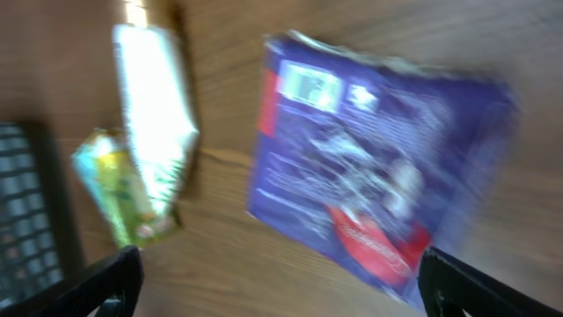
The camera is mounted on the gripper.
<question>If you swept your gaze across the photo from one side edge to the other, which edge, right or left, should you start from to reach the packet at (108, 175) as early as possible? Answer in JSON.</question>
<answer>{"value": "left"}</answer>
<question>For the longest reach from an image edge to the packet at (108, 175), should the arm enter from the left or right edge? Answer in JSON.</question>
<answer>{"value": "right"}</answer>
